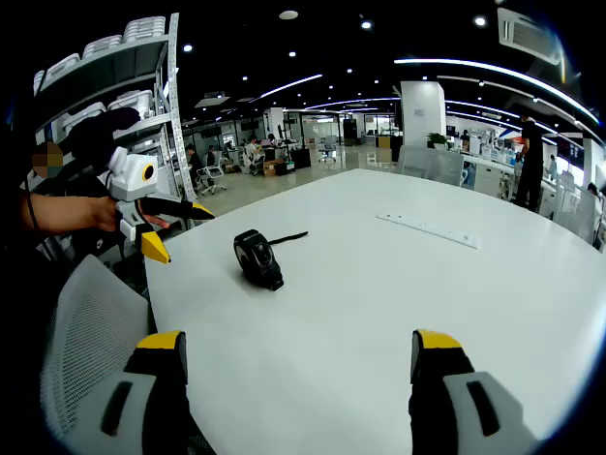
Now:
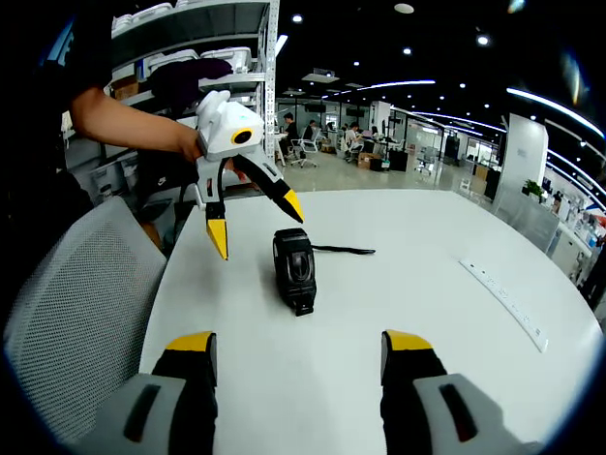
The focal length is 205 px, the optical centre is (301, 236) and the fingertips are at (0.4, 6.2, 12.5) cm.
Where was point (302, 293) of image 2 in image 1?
[271, 272]
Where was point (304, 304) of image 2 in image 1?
[276, 279]
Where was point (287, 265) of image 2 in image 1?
[253, 255]
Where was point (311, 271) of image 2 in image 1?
[271, 255]
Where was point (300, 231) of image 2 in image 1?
[253, 231]
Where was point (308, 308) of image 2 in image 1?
[280, 281]
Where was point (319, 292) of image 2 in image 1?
[281, 271]
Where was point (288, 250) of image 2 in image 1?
[251, 244]
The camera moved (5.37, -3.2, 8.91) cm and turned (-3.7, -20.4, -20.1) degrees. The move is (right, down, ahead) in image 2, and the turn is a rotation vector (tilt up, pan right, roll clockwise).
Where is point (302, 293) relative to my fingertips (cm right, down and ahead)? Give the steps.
In image 1: (271, 272)
Lens distortion: small
Corrected for the turn = (271, 272) rotated by (3.7, 20.4, 20.1) degrees = (335, 259)
Parallax in y = 259 − 293 = -34 px
Pixels from centre = 259 − 236 = 23 px
Depth = (focal length × move down − pixels from centre × move ahead) ÷ parallax = (205 × (-3.2) − 23 × 8.91) ÷ (-34) = (-656 − 204.93) ÷ (-34) = -860.93 ÷ (-34) = 25.3 cm
Right of the camera ≈ 0.2 cm
Down from the camera ≈ 7.2 cm
From the fingertips = (right, down, depth) − fingertips = (0.2, 7.2, 25.3) − (0.4, 6.2, 12.5) = (-0.2, 1.0, 12.8) cm
Is that point where the fingertips would close? no
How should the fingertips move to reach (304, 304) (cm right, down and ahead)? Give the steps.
In image 1: (276, 279)
Lens distortion: small
Corrected for the turn = (276, 279) rotated by (3.7, 20.4, 20.1) degrees = (337, 267)
Parallax in y = 267 − 304 = -37 px
Pixels from centre = 267 − 236 = 31 px
Depth = (focal length × move down − pixels from centre × move ahead) ÷ parallax = (205 × (-3.2) − 31 × 8.91) ÷ (-37) = (-656 − 276.21) ÷ (-37) = -932.21 ÷ (-37) = 25.2 cm
Right of the camera ≈ 0.4 cm
Down from the camera ≈ 8.7 cm
From the fingertips = (right, down, depth) − fingertips = (0.4, 8.7, 25.2) − (0.4, 6.2, 12.5) = (0.0, 2.5, 12.7) cm
Is that point where the fingertips would close? no
